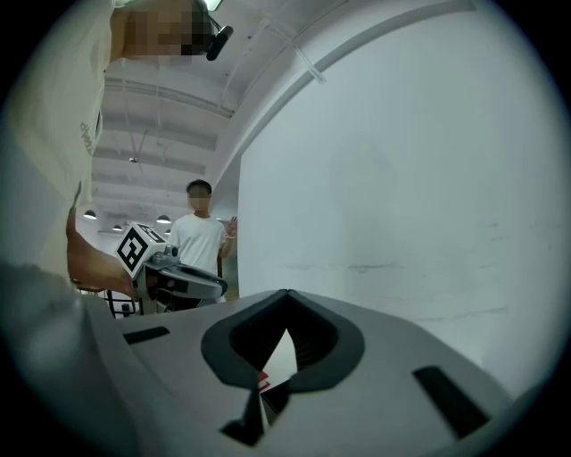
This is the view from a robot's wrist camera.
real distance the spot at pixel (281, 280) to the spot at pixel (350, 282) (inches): 14
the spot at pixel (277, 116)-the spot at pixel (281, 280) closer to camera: spot at pixel (281, 280)
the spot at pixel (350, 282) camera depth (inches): 15
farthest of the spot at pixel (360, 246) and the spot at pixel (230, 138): spot at pixel (230, 138)
